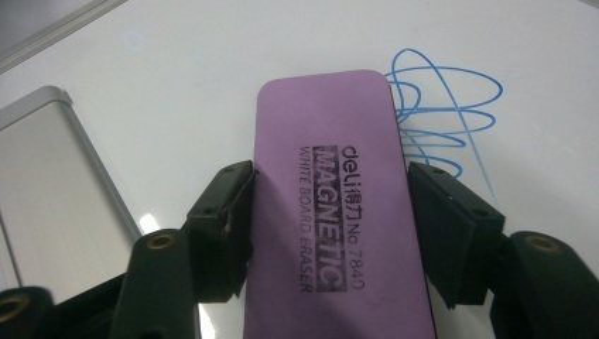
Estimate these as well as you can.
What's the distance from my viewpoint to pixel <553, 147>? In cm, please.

Roughly 12.3 centimetres

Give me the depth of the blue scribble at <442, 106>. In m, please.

Roughly 0.138 metres

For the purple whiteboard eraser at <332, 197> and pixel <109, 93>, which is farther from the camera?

Pixel <109, 93>

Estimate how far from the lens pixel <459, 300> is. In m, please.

Roughly 0.069 metres

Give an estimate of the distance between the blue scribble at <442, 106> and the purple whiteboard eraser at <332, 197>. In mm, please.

Roughly 87 millimetres

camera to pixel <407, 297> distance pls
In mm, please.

Roughly 72 millimetres

